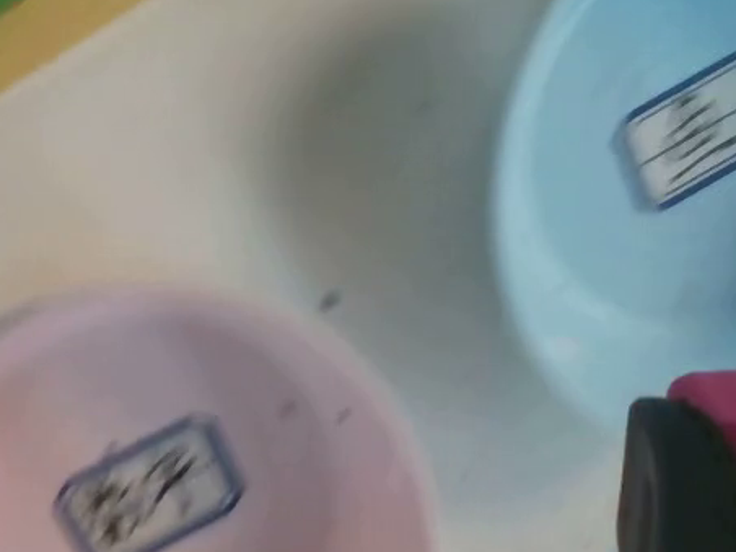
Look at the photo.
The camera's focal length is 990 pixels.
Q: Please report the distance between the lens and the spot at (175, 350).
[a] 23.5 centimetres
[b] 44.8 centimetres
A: [a]
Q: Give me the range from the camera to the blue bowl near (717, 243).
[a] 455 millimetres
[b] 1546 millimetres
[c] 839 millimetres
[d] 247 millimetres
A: [d]
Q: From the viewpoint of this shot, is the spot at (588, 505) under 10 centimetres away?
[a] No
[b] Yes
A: [a]
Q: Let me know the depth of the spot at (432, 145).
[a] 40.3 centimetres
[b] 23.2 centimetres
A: [b]
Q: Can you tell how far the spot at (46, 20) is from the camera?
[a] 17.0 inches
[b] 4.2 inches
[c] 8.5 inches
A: [c]
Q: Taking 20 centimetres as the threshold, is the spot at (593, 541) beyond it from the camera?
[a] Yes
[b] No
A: [a]
